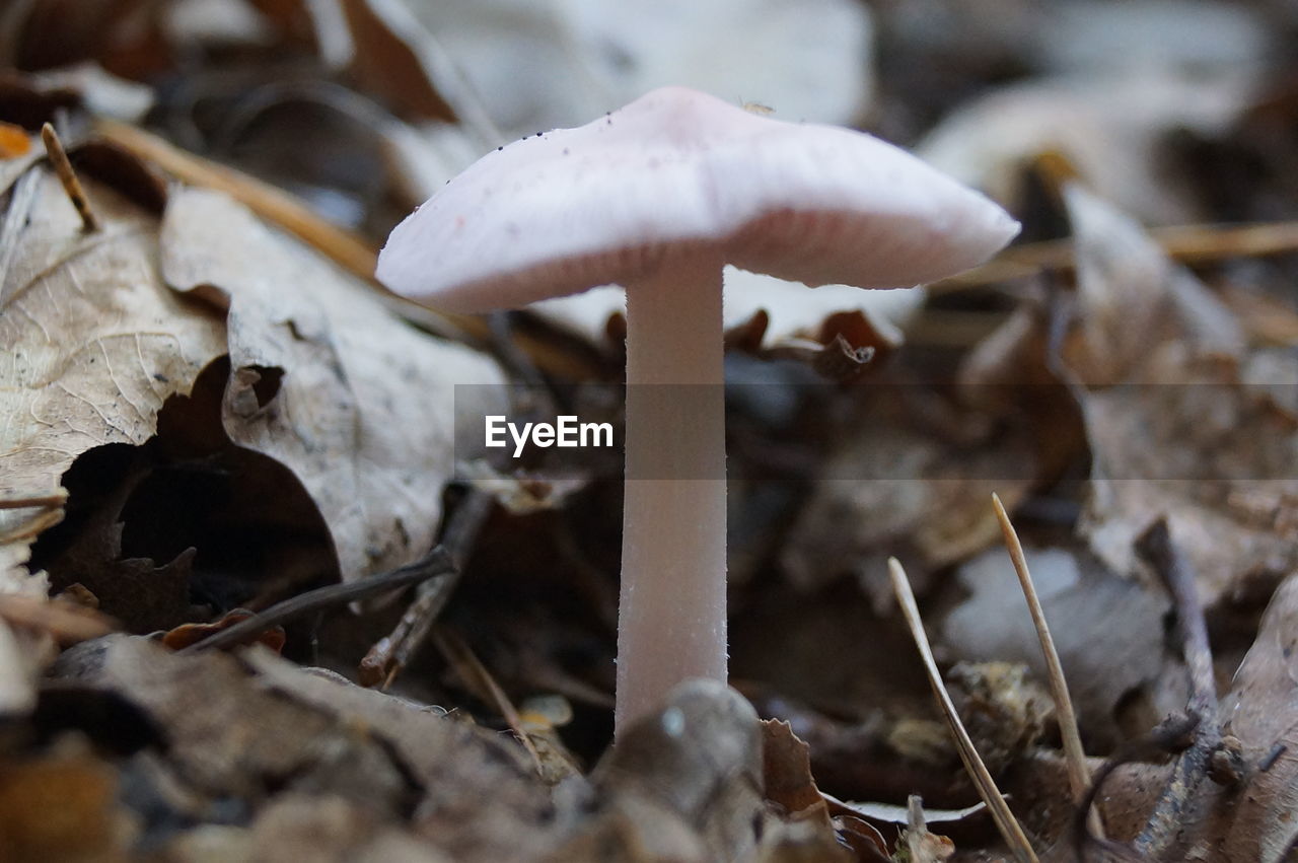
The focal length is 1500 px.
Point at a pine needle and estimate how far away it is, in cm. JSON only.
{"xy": [958, 727], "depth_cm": 10.6}
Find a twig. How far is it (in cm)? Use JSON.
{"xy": [1200, 691], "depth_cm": 10.6}
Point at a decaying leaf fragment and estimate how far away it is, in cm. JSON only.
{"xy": [325, 379], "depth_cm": 11.9}
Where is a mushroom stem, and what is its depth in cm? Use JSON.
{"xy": [672, 488], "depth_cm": 10.5}
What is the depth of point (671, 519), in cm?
10.5
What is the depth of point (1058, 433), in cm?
15.5
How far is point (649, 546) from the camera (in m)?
0.105
